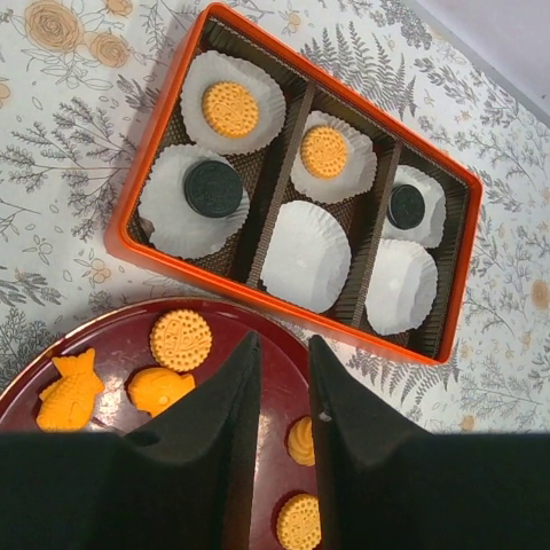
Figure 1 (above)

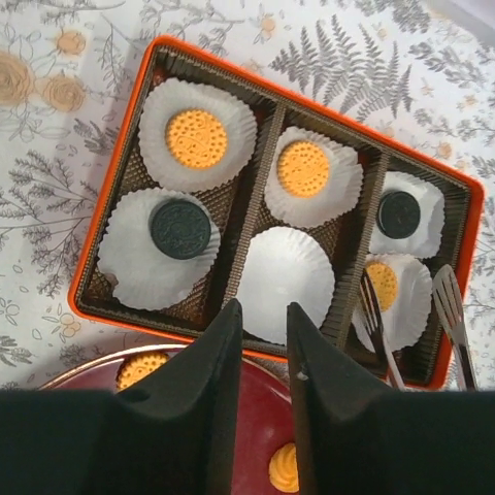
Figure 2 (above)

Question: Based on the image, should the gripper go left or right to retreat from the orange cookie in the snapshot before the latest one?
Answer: right

